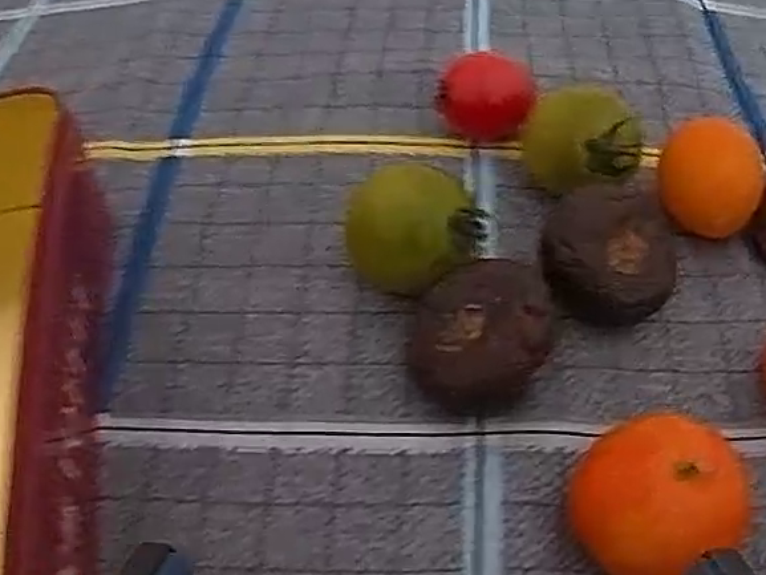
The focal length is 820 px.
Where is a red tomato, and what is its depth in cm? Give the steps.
Location: (486, 90)
Edge pixels: (463, 137), (505, 54)
Apparent size = √((505 − 463)² + (137 − 54)²) = 93 px
Real size ≈ 3.1 cm
Depth = focal length × real size ÷ apparent size = 820 × 3.1 ÷ 93 = 27.3 cm
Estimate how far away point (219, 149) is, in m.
0.265
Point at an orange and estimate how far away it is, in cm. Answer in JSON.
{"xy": [656, 493], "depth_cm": 16.2}
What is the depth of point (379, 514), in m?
0.190
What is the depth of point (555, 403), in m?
0.208
